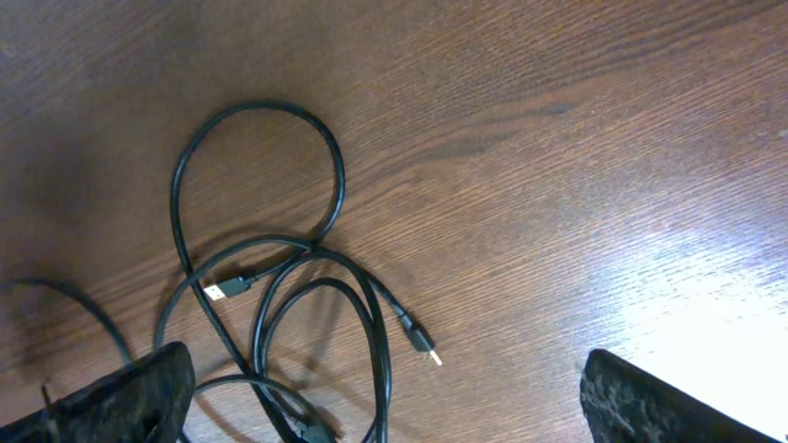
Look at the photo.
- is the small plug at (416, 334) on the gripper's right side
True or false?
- True.
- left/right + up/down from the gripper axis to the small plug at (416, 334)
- Right 1.6 cm, down 10.6 cm.
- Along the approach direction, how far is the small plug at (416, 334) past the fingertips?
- 13.7 cm.
